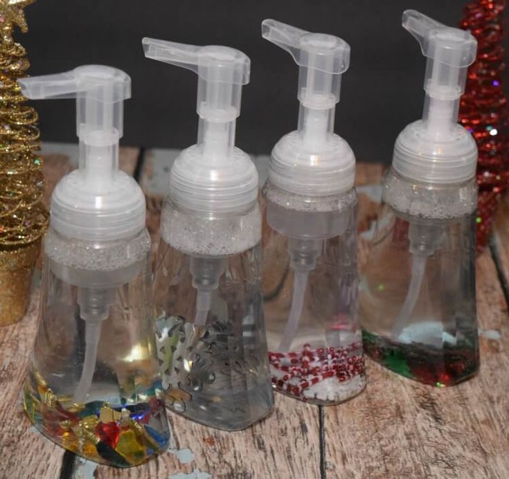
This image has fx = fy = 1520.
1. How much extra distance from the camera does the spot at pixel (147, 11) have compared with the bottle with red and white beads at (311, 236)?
219 millimetres
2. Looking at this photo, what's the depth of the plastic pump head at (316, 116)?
667 millimetres
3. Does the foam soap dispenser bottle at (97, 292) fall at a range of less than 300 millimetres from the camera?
nope
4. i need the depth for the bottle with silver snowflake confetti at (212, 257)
656 millimetres
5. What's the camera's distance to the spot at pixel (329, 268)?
702 millimetres
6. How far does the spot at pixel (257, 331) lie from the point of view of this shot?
683 millimetres
